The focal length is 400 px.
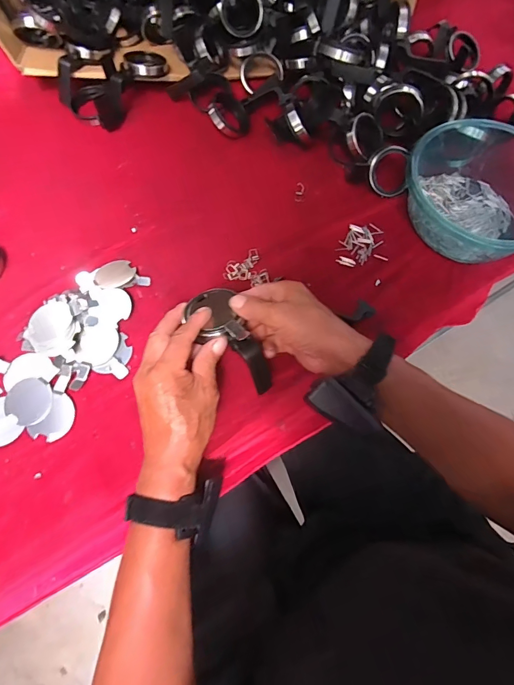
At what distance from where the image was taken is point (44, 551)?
1.546 feet

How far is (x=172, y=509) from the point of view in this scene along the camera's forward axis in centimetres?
38.1

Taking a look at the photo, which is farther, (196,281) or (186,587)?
(196,281)

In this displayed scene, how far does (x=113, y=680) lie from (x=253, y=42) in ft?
2.709

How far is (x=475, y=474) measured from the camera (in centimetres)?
36.5

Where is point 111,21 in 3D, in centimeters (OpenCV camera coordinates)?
(-25.1, -55.8, 63.6)

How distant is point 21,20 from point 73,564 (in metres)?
0.800

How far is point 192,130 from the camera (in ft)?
2.125

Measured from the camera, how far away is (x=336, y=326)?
39.0cm

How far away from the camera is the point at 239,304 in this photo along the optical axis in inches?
16.89

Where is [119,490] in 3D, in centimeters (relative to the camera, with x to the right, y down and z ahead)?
(-15.5, 16.5, 48.2)

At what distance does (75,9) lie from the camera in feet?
2.095

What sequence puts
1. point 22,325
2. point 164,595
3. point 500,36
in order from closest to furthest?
point 164,595, point 22,325, point 500,36

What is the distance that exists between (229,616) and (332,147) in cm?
64.7

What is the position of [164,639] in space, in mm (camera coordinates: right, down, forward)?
(-73, 234, 351)

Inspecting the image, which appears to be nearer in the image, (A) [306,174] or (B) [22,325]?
(B) [22,325]

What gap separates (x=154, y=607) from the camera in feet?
1.165

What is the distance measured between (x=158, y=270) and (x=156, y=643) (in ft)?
1.335

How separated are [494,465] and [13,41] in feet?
2.910

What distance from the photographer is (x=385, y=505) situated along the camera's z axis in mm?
501

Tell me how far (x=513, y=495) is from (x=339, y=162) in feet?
1.656

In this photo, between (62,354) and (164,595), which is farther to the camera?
(62,354)

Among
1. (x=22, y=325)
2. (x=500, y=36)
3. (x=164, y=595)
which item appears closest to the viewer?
(x=164, y=595)
